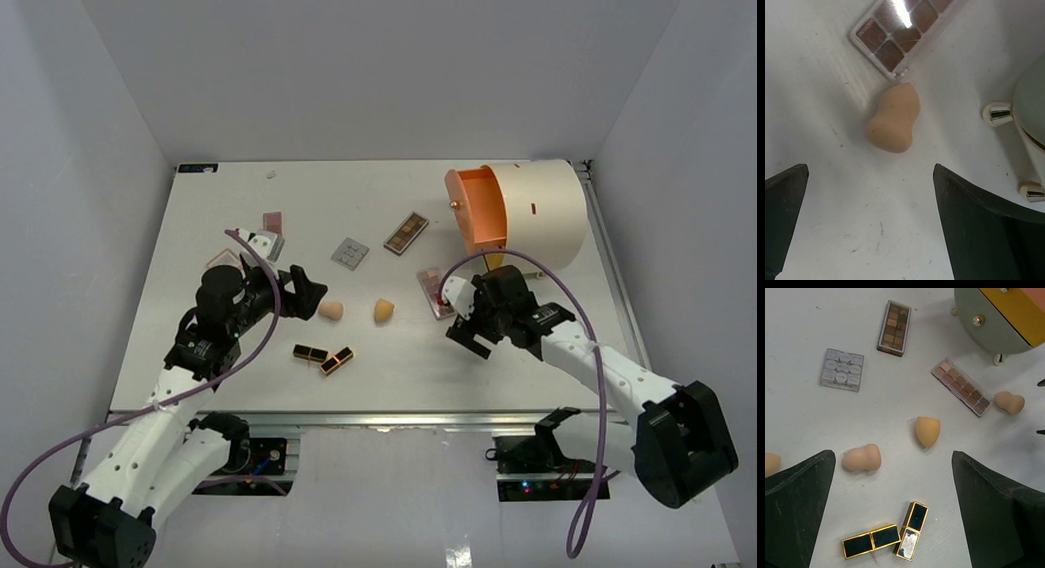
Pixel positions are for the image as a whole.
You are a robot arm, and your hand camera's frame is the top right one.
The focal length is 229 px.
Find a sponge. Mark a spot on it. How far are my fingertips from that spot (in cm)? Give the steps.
Where the fingertips would meet: at (869, 168), depth ≈ 14.9 cm
Sponge: at (894, 119), depth ≈ 17.3 cm
Forward = object depth - fingertip depth = 17.3 - 14.9 = 2.4 cm
Right of the fingertips ≈ 1.7 cm
Down from the fingertips ≈ -3.4 cm
Total distance = √(forward² + right² + down²) = √(2.4² + 1.7² + (-3.4)²) = 4.5 cm
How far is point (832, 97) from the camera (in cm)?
18.1
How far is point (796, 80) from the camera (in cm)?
17.0
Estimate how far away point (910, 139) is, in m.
0.18
